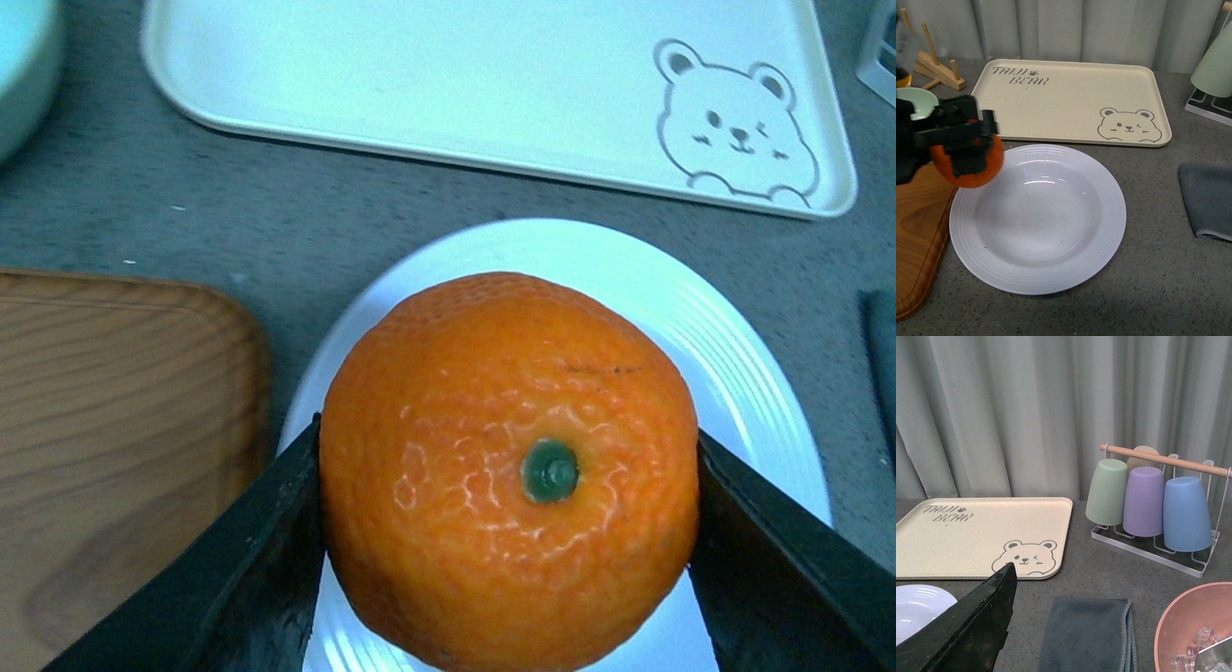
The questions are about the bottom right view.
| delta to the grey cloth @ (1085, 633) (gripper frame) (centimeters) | left: 3.2, down: 26.5, forward: 16.3 |
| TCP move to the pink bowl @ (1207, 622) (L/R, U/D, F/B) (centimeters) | right: 12.0, down: 22.2, forward: 14.7 |
